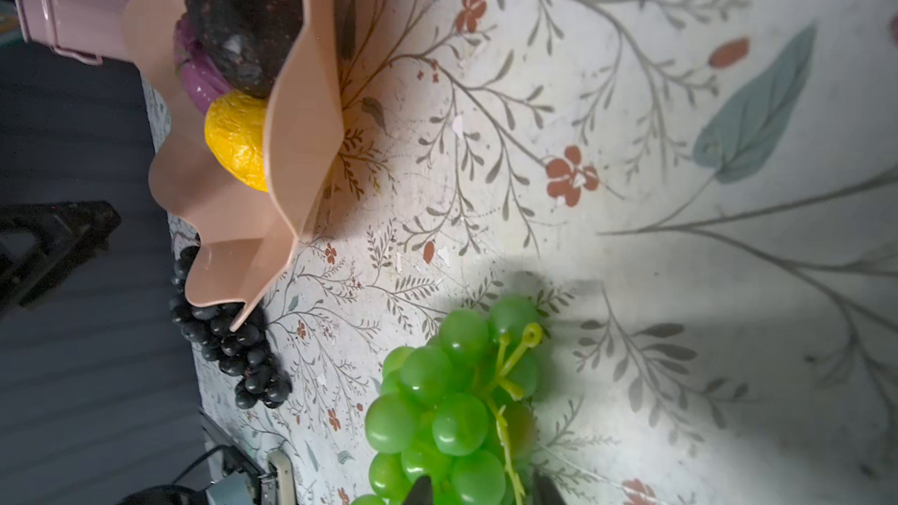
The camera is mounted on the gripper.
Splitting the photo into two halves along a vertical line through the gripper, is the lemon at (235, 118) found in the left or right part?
left
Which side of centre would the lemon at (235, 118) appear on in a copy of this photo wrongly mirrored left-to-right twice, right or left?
left
